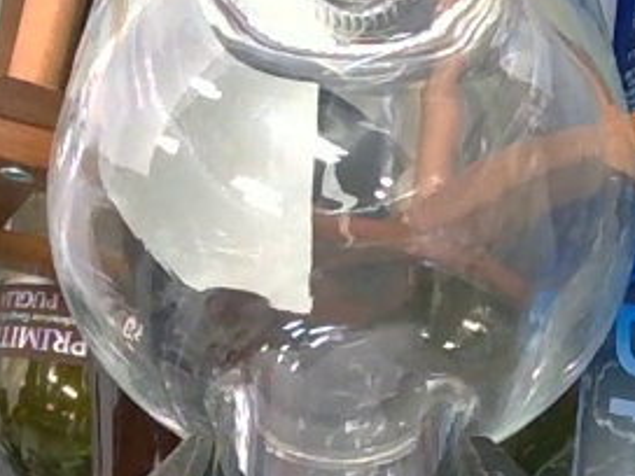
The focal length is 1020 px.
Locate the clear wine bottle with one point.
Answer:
[353, 148]

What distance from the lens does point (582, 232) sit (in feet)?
0.457

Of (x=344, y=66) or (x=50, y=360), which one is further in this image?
(x=50, y=360)

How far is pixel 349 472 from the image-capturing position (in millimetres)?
117

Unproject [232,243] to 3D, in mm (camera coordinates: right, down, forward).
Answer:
(-10, 1, 125)

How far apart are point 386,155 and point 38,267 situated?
22.3 centimetres

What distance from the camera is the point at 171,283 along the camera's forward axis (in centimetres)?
12.8

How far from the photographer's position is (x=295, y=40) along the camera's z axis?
13.1cm

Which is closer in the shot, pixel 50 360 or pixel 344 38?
pixel 344 38

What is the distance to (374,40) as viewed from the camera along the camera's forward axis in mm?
132

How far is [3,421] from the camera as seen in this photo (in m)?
0.361

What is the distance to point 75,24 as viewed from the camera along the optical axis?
23.0 cm

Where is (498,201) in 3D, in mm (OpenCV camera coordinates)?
(24, -5, 131)

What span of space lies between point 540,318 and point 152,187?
2.13 inches

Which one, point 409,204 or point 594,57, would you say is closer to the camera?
point 409,204

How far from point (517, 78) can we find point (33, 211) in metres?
0.210

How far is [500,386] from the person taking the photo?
13.5 cm

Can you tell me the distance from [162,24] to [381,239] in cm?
4.3
